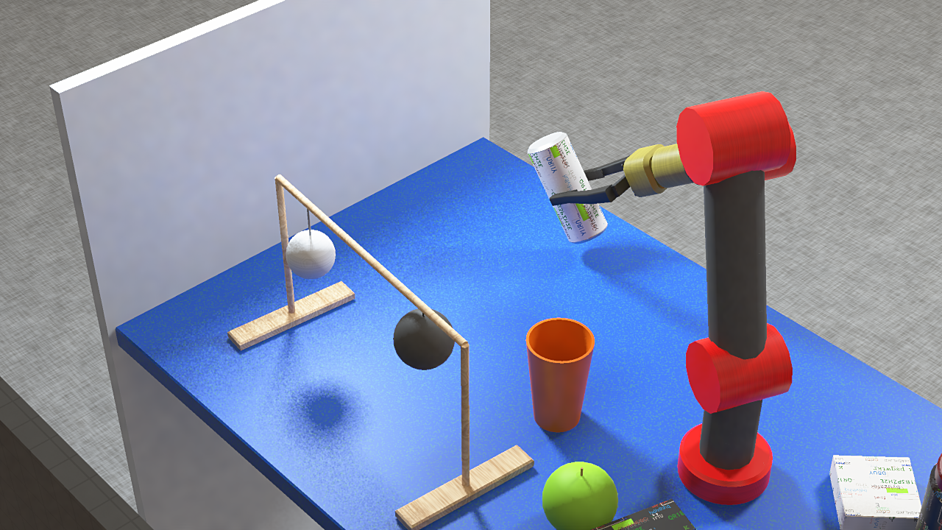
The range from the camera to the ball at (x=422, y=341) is 1.49 meters.
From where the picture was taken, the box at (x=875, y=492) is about 1.54 meters away.
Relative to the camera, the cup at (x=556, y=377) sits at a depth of 1.59 meters.
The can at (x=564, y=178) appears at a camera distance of 1.83 meters.
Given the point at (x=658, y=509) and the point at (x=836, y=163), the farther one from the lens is the point at (x=836, y=163).
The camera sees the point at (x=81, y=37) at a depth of 3.81 meters.
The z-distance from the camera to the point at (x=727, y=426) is 1.52 meters.
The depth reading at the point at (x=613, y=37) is 3.80 meters.
